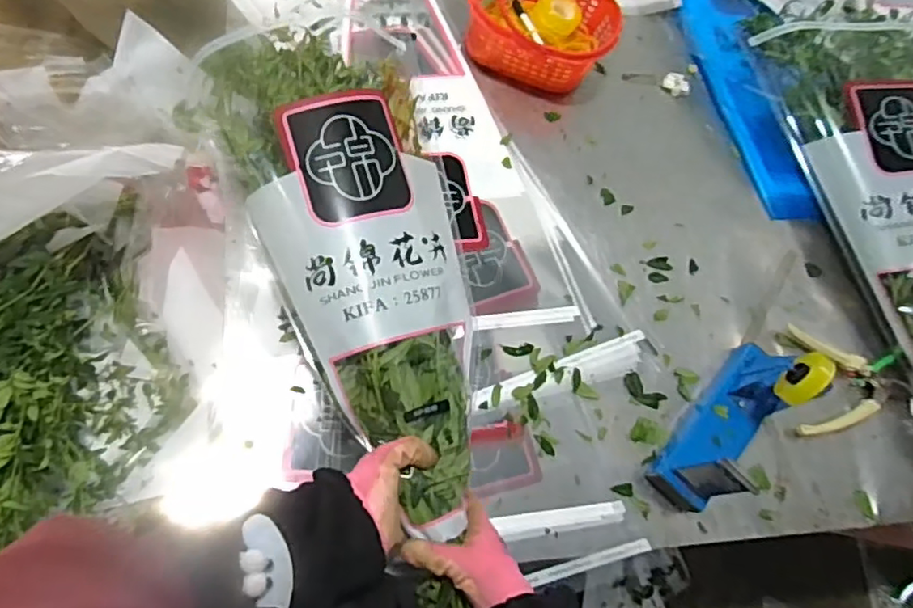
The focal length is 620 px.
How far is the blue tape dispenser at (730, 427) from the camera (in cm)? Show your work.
Edges: (809, 352), (684, 511)
Real size ≈ 21.4 cm
Apparent size = √((809 − 684)² + (511 − 352)²) = 202 px
Depth = focal length × real size / apparent size = 620 × 21.4 / 202 = 65.7 cm
